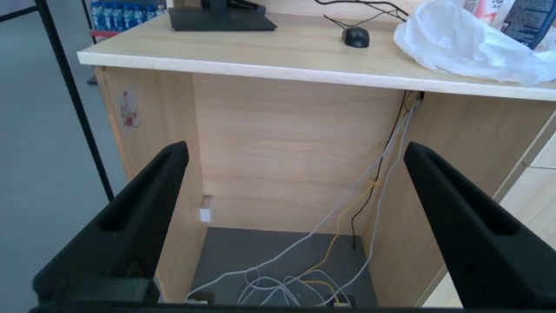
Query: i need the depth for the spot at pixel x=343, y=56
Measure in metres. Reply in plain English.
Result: The distance from the camera to the spot at pixel x=343, y=56 is 0.500 metres.
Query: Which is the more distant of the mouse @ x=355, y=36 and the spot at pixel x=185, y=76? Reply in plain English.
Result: As for the mouse @ x=355, y=36 and the spot at pixel x=185, y=76, the farther away is the spot at pixel x=185, y=76.
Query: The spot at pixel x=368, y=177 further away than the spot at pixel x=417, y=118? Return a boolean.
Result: true
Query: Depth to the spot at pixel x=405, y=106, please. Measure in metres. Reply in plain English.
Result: The distance from the camera to the spot at pixel x=405, y=106 is 0.902 metres.
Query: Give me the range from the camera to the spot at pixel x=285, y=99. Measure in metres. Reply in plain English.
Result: The distance between the lens and the spot at pixel x=285, y=99 is 0.920 metres.
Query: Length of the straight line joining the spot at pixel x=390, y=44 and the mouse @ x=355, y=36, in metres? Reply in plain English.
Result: A straight line from the spot at pixel x=390, y=44 to the mouse @ x=355, y=36 would be 0.092 metres long.
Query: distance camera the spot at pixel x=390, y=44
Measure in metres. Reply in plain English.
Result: From the viewpoint of this photo, the spot at pixel x=390, y=44 is 0.595 metres away.
